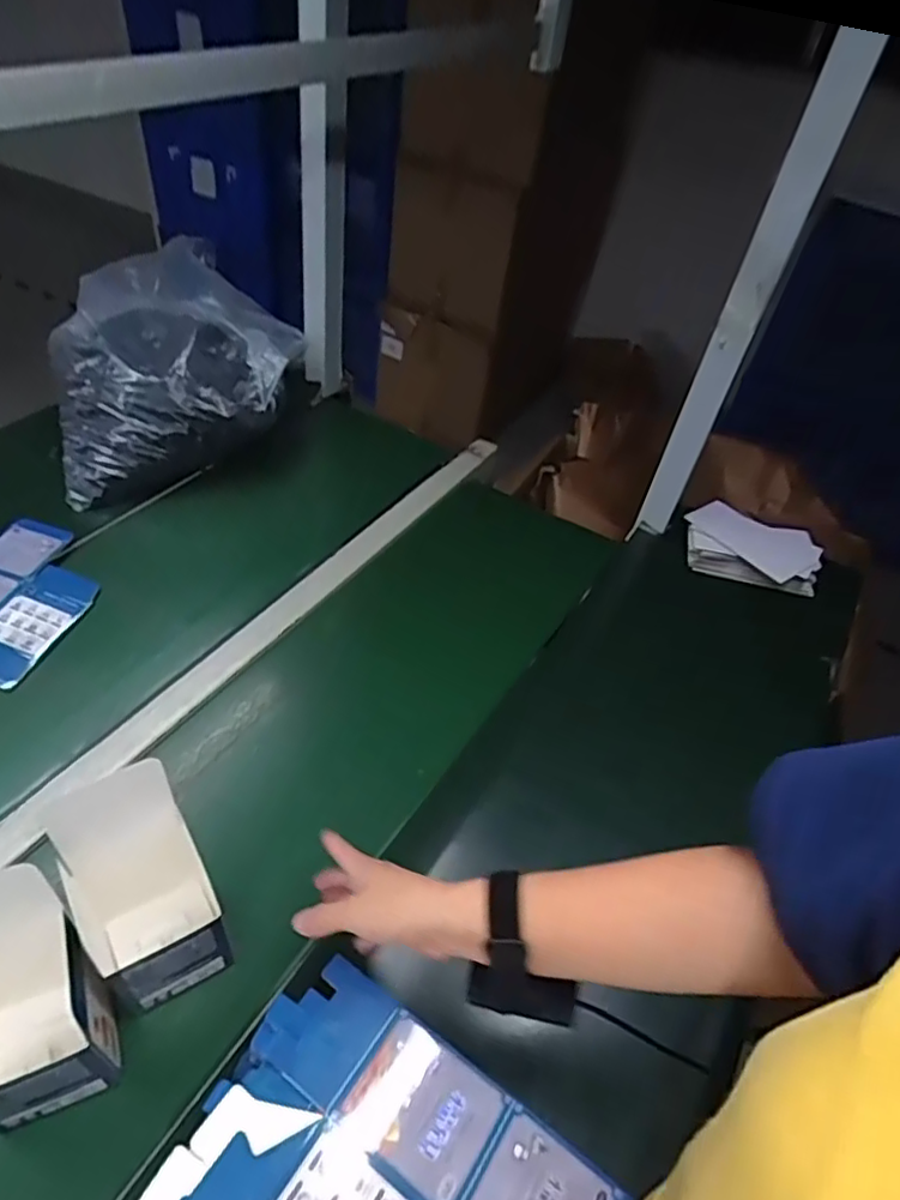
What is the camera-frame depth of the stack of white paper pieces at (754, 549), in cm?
96.0
